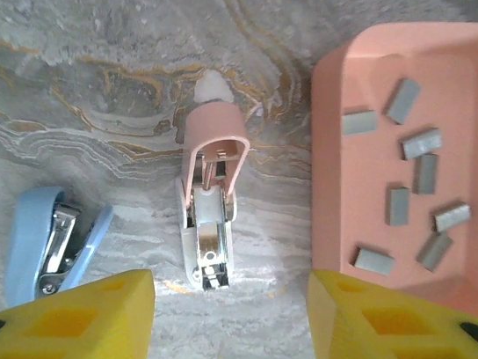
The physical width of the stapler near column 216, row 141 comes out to 29 mm.
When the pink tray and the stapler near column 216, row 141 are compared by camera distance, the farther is the pink tray.
